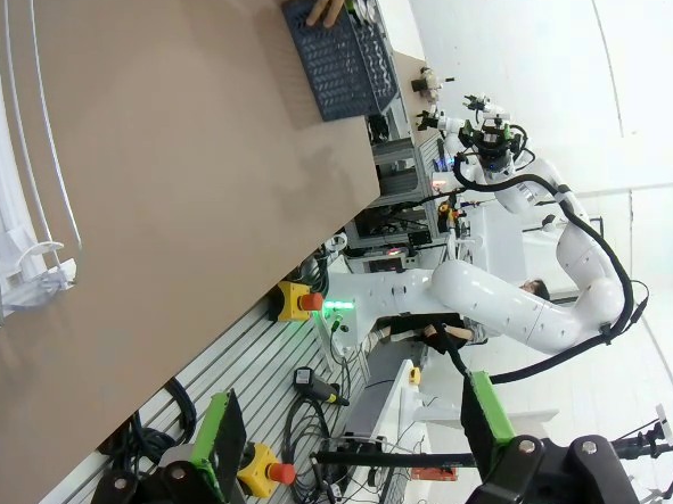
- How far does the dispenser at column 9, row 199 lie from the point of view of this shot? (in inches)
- approximately 10.2 in
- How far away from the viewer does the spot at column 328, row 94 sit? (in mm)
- approximately 796 mm
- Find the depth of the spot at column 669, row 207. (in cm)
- approximately 343.7 cm
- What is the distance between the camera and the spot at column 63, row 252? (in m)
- approximately 0.317 m
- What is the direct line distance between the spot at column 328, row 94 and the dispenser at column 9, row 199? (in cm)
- approximately 65.1 cm
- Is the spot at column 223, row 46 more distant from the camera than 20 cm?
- yes
